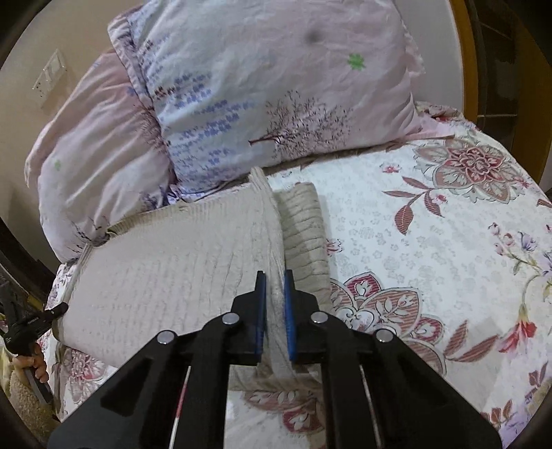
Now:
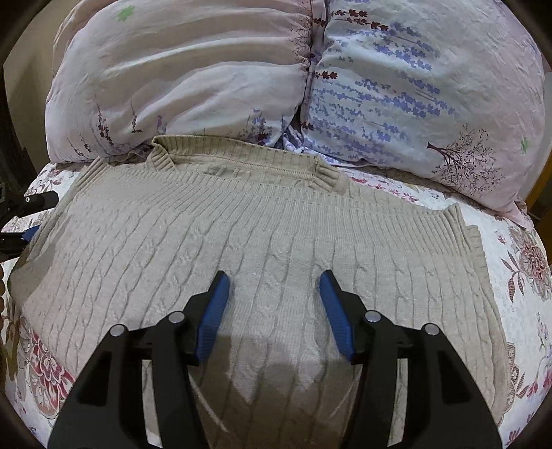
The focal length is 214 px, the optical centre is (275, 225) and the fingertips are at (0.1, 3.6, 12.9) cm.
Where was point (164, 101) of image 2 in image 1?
[100, 207]
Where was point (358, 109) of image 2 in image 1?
[190, 155]
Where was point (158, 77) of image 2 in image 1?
[91, 196]
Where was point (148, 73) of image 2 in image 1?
[86, 196]
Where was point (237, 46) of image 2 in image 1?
[116, 160]
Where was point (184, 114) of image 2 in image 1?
[112, 210]
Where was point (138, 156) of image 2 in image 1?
[106, 240]
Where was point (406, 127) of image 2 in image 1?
[224, 144]
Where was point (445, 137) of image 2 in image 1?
[258, 127]
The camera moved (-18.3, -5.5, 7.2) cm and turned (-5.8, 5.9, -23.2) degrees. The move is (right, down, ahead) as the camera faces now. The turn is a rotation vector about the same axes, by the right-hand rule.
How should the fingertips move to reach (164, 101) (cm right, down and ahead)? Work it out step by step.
Match in image 1: (100, 207)
Lens distortion: too large to triangulate
Depth by eye ≈ 17.4 cm
Right of the camera ≈ -11.7 cm
Down from the camera ≈ -13.0 cm
Offset = (right, down, depth) - fingertips = (-11.7, -13.0, 17.4) - (0.1, 3.6, 12.9) = (-11.8, -16.6, 4.5) cm
Would the fingertips close on that exact spot? no
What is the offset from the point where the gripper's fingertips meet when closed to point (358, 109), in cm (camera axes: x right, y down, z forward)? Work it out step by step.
Match in image 1: (190, 155)
Lens distortion: too large to triangulate
Depth by eye ≈ 18.8 cm
Right of the camera ≈ 8.7 cm
Down from the camera ≈ -12.1 cm
Offset = (right, down, depth) - fingertips = (8.7, -12.1, 18.8) - (0.1, 3.6, 12.9) = (8.6, -15.7, 5.9) cm
Would the fingertips close on that exact spot? no
